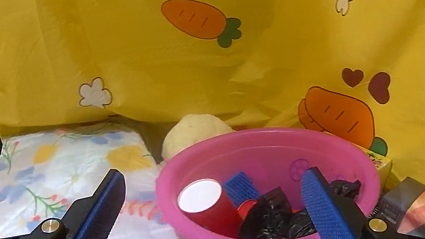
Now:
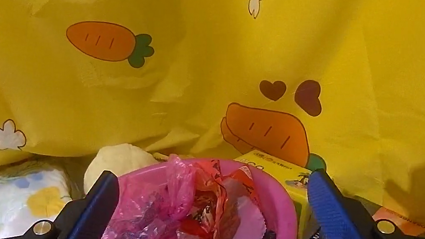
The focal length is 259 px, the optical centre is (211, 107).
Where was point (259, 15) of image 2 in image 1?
[348, 14]
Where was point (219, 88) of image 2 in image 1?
[298, 75]
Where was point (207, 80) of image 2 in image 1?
[286, 66]
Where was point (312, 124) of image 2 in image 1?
[379, 110]
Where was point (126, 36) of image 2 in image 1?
[218, 17]
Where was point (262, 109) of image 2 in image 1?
[340, 94]
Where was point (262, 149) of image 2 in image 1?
[331, 131]
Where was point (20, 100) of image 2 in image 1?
[111, 61]
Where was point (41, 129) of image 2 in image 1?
[128, 90]
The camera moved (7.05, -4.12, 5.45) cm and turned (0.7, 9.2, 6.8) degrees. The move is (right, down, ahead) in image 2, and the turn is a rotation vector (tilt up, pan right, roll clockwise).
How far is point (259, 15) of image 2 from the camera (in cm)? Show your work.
Same point in image 1: (348, 14)
Lens distortion: too large to triangulate
Depth by eye ~ 31.3 cm
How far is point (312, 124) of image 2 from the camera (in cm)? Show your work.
Same point in image 1: (379, 110)
Lens distortion: too large to triangulate
Depth by eye ~ 33.4 cm
